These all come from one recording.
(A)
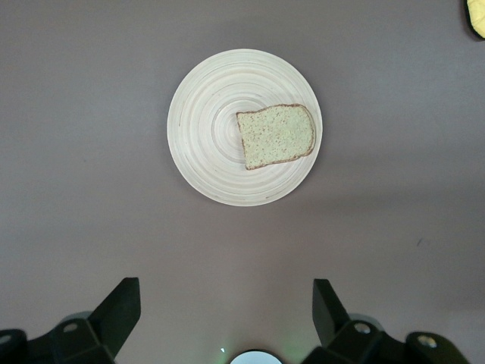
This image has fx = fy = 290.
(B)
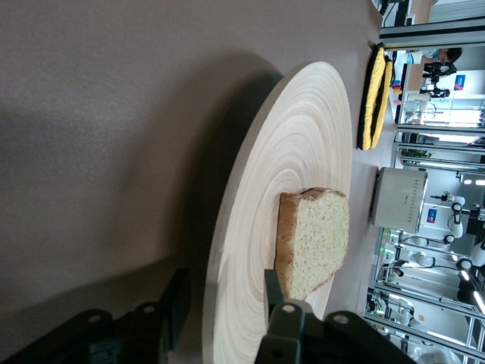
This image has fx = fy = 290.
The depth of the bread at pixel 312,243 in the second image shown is 0.31 metres.
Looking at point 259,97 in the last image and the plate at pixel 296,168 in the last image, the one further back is the plate at pixel 296,168 in the last image.
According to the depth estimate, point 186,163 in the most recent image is 0.17 metres from the camera.
